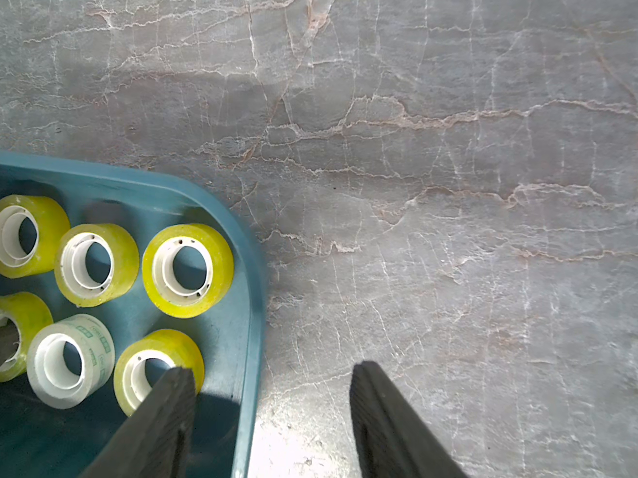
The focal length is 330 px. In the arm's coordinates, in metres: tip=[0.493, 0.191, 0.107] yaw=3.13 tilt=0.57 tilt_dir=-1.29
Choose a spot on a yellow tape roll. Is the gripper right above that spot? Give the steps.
Yellow tape roll: pixel (15, 262)
Spot straight below the gripper: (303, 318)
Error right in the picture ≈ -0.185 m
Error up in the picture ≈ 0.025 m
Picture right, in the arm's axes = (cos(yaw), sin(yaw)) = (cos(3.13), sin(3.13)) = (-1.000, 0.012)
Picture up, in the arm's axes = (-sin(yaw), cos(yaw)) = (-0.012, -1.000)
Move = error right × picture right + error up × picture up = -0.185 × (-1.000, 0.012) + 0.025 × (-0.012, -1.000) = (0.185, -0.027) m
Goal = tip + move = (0.493, 0.191) + (0.185, -0.027) = (0.678, 0.164) m
Distance to move = √(0.185² + (-0.027)²) = 0.187 m
Lined up (within 0.02 m)? 0.187 ≥ 0.02, so no
